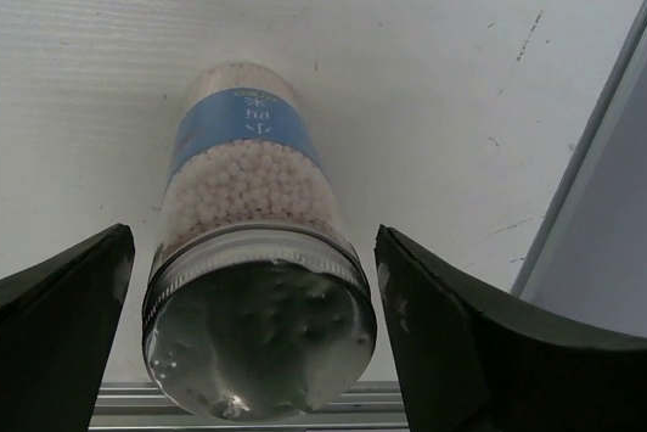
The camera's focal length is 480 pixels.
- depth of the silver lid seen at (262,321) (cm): 11
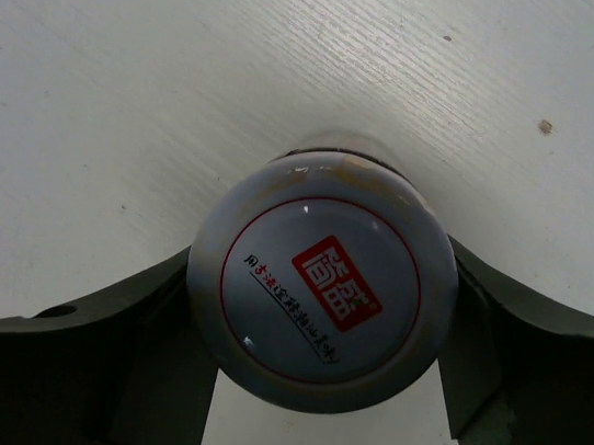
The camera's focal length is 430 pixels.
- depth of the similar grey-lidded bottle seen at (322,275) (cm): 9
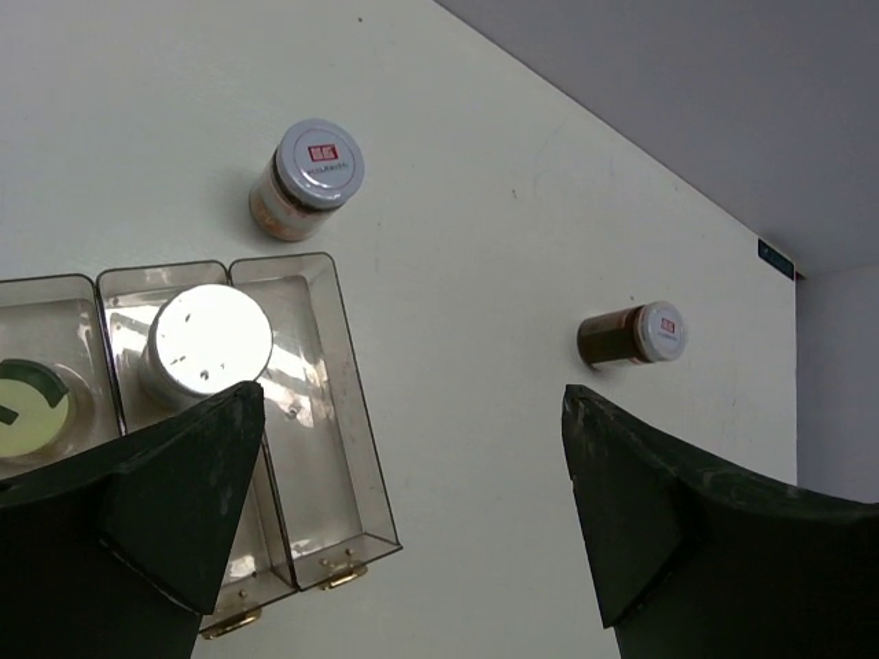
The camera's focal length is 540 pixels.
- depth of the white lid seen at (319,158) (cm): 37
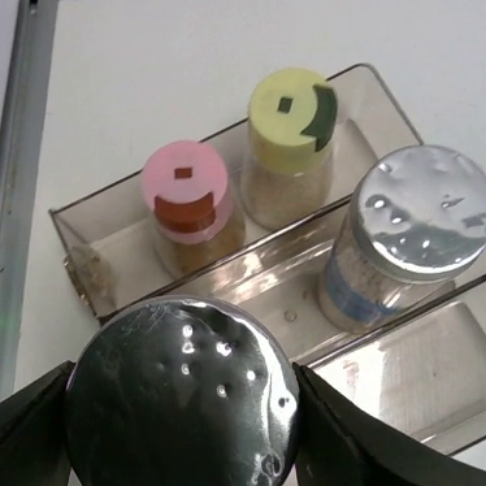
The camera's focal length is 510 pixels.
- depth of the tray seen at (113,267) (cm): 38
